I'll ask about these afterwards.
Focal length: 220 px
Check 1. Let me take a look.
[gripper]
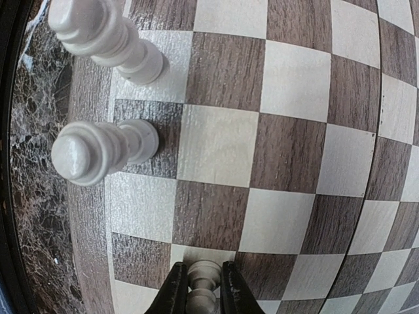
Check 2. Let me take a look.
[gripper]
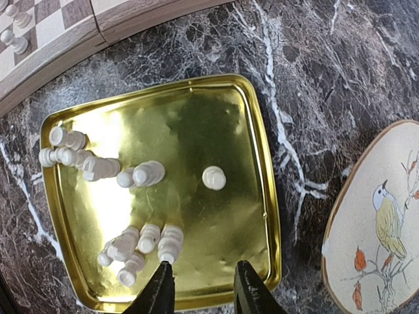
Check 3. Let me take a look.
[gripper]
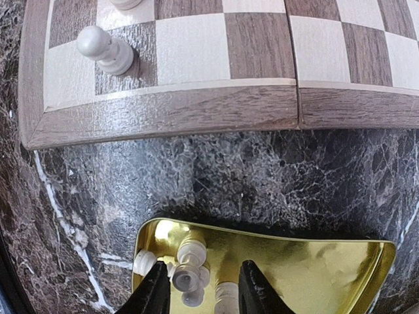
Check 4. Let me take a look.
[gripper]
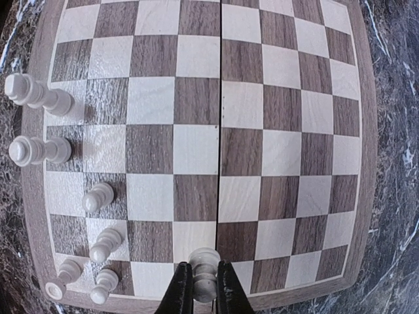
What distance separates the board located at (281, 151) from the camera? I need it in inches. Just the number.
5.7

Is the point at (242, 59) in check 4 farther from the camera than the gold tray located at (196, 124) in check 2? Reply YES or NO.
NO

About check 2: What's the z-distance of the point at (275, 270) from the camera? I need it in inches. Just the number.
6.3

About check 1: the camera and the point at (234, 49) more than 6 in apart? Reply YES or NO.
NO

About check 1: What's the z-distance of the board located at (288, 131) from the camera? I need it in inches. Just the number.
3.3

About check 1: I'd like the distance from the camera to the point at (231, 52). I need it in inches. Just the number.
3.2

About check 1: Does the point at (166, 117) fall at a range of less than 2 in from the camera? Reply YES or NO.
NO

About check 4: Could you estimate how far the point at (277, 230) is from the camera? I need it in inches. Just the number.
5.8

